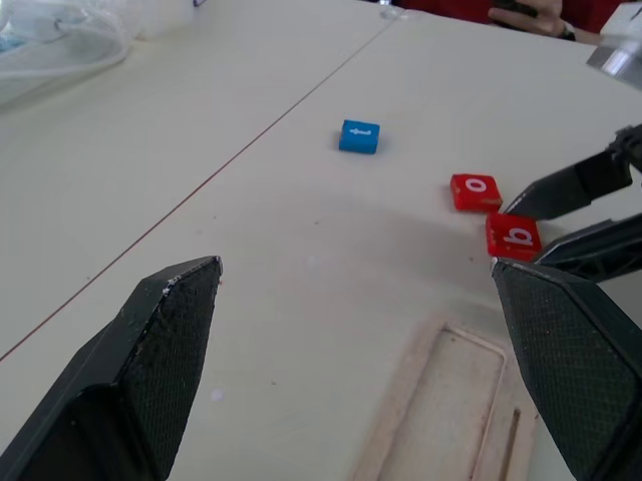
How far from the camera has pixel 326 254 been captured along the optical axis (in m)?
0.226

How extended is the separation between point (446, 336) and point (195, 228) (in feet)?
0.500

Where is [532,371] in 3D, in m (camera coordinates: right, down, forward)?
(0.045, 0.028, 0.084)

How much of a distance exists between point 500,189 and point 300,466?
0.223m

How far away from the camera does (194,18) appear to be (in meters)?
0.473

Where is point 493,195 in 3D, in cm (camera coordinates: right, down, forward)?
(11.1, -3.1, 25.6)

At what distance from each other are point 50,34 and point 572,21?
2.648 ft

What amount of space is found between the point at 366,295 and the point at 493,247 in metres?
0.084

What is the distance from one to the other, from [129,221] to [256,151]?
4.06 inches

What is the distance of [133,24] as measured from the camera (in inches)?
15.62

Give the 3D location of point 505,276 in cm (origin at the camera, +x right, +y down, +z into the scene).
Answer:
(4.4, 0.8, 9.4)

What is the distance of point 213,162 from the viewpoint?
10.99 inches

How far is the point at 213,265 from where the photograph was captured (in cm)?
9.6

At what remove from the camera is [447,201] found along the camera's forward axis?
0.871 ft

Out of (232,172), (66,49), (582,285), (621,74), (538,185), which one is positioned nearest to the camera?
(582,285)

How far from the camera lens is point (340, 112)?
13.34 inches

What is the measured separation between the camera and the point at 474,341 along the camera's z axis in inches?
7.52

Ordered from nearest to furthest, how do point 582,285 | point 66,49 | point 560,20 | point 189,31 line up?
point 582,285 < point 66,49 < point 189,31 < point 560,20

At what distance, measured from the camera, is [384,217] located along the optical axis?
0.251 meters

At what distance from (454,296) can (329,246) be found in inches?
2.93

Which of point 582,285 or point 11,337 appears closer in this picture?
point 582,285

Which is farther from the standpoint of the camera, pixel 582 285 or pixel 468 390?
pixel 468 390

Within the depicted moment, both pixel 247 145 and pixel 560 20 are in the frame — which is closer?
pixel 247 145
